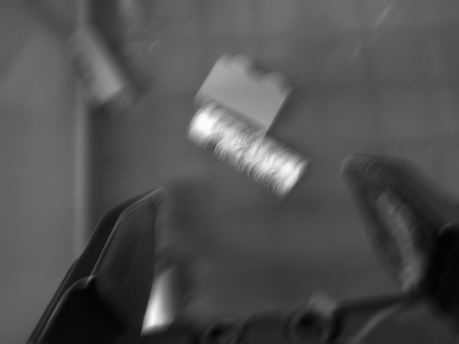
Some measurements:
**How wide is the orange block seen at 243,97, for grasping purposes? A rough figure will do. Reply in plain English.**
21 mm wide.

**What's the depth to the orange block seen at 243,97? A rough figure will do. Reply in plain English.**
It's roughly 113 mm from the lens.

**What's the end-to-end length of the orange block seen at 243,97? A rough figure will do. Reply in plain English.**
Around 32 mm long.

